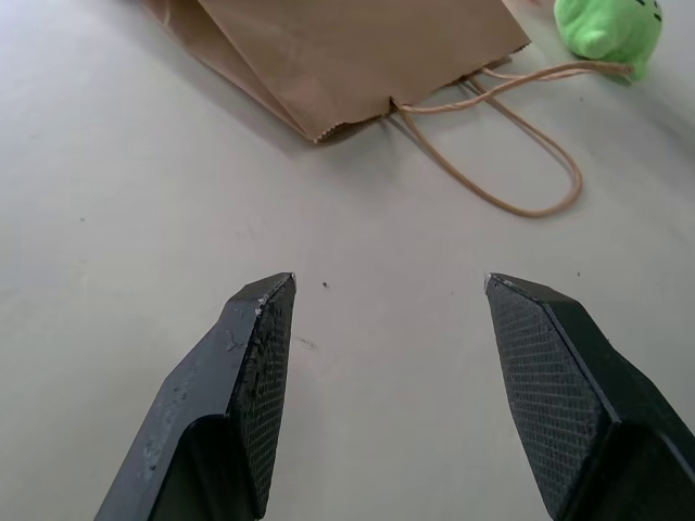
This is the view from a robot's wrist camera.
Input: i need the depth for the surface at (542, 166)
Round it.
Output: 24cm
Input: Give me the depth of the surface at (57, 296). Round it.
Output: 13cm
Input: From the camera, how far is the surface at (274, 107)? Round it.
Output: 19cm
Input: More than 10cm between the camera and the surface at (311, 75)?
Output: yes
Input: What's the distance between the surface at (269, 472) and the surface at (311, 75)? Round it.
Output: 17cm
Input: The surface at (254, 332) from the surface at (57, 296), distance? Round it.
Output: 9cm
